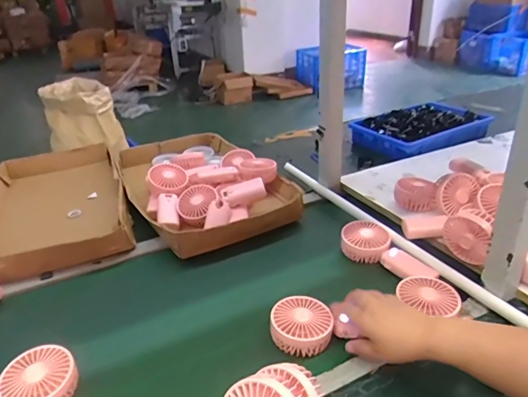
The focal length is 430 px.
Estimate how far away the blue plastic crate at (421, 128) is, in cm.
125.1
